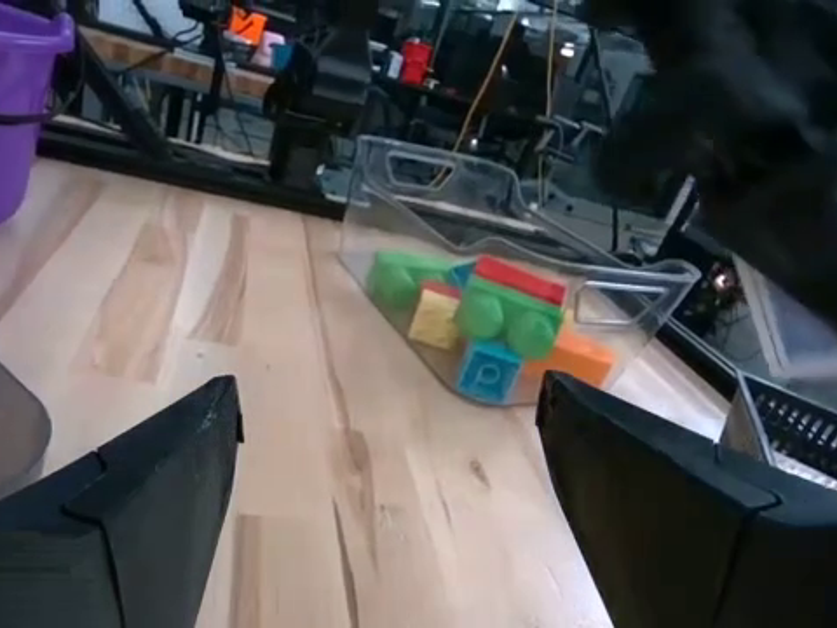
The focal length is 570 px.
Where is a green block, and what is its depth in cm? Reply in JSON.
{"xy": [499, 314], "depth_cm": 35.6}
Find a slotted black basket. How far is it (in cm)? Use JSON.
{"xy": [825, 438], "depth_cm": 37.1}
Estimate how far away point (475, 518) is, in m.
0.271
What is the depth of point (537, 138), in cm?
416.3
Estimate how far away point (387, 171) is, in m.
0.503
